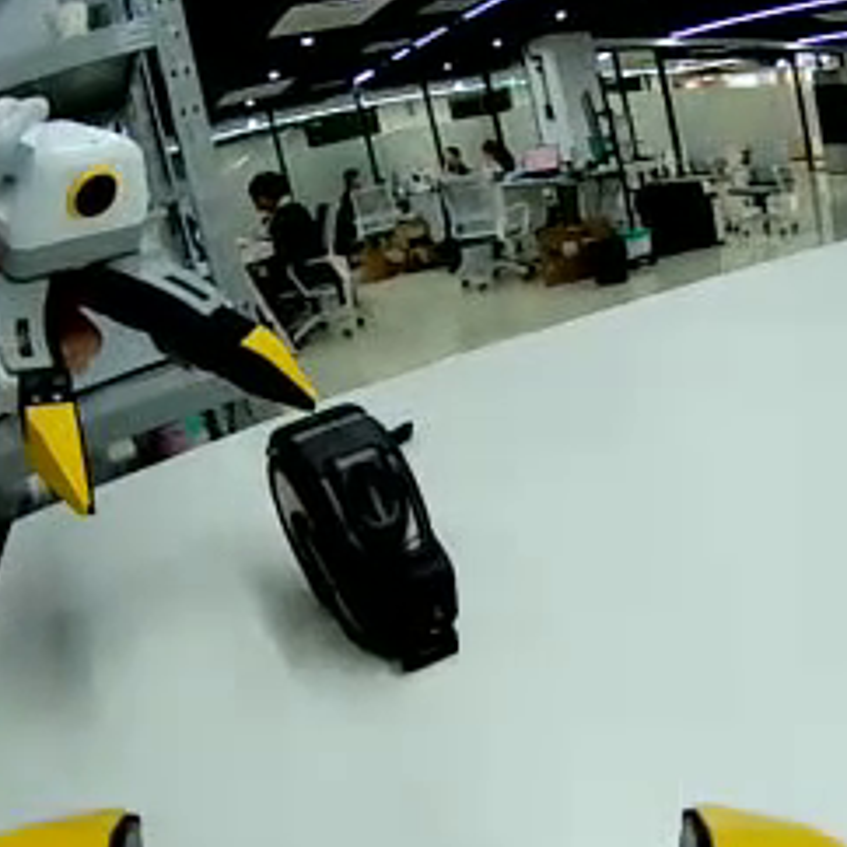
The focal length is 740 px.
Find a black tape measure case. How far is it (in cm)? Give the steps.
Pixel: (344, 488)
Endpoints: (311, 414), (416, 666)
Apparent size = √((416 - 311)² + (666 - 414)²) = 273 px
Real size ≈ 10.4 cm
Distance from the camera = focal length × real size / apparent size = 740 × 10.4 / 273 = 28.2 cm
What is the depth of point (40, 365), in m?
0.29
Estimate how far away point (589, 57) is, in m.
5.15
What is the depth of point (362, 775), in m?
0.22
